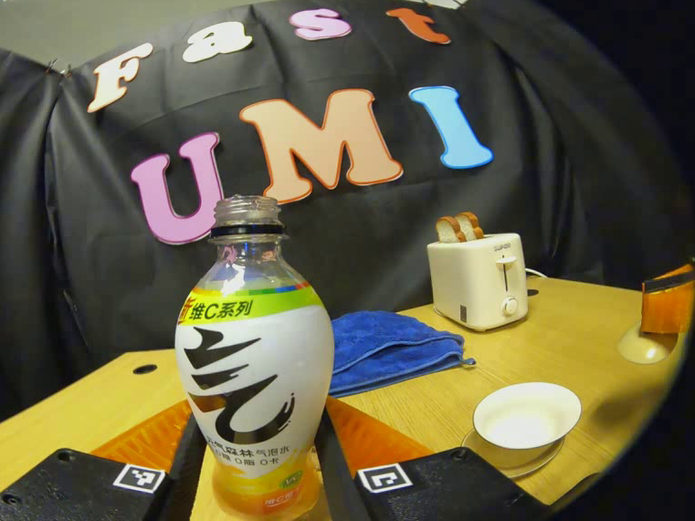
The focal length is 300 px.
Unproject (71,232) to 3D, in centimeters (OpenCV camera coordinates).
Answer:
(-75.3, -10.6, 54.1)

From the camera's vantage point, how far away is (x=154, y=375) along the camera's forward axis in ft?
1.295

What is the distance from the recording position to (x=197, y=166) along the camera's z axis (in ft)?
1.998

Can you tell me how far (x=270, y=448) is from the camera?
3.17 inches

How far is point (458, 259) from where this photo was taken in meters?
0.453

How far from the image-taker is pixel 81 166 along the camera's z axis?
1.786ft

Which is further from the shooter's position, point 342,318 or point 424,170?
point 424,170

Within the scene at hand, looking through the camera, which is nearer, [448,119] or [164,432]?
[164,432]

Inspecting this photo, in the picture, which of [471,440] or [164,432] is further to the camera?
[471,440]

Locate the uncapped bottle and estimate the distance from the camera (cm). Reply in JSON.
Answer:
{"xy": [253, 366], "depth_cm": 7.5}

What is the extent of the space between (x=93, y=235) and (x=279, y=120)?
1.982ft

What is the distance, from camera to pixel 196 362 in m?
0.073

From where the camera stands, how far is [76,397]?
10.55 inches

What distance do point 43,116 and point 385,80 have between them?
115.0cm

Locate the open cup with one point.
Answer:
(525, 416)

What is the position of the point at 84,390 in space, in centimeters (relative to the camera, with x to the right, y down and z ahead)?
(-42.6, 26.1, 29.5)

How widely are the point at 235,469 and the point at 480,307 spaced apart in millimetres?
416

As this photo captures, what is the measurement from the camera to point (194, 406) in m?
0.079

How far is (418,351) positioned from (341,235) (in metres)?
0.362
